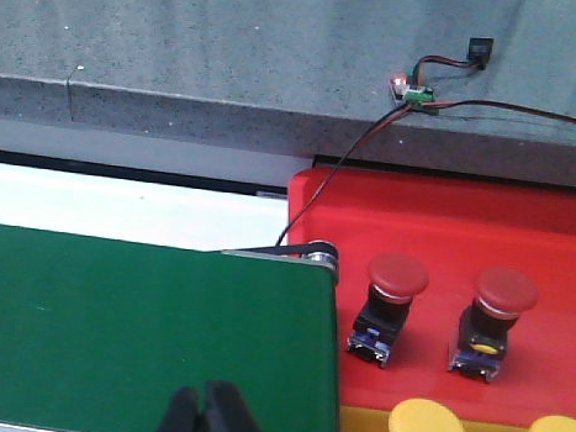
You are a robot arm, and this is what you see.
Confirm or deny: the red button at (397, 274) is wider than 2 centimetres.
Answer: Yes.
